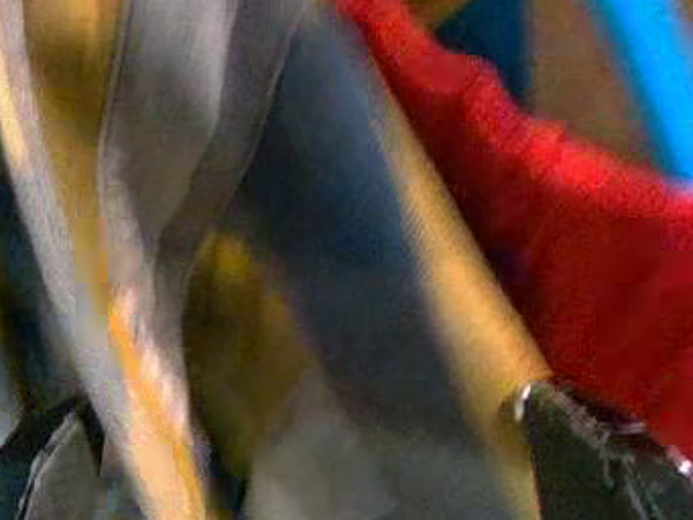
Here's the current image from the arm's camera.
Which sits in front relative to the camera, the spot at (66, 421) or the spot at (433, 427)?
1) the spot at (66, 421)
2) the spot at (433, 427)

1) the spot at (66, 421)

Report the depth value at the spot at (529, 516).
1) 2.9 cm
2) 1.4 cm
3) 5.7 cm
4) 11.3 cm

4) 11.3 cm

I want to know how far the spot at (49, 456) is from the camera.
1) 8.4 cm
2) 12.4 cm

1) 8.4 cm

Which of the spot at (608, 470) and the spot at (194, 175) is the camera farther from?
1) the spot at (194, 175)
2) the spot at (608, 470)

1) the spot at (194, 175)

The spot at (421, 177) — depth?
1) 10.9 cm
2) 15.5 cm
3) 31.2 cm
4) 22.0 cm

1) 10.9 cm

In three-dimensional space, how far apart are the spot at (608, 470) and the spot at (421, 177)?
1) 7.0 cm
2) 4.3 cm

2) 4.3 cm

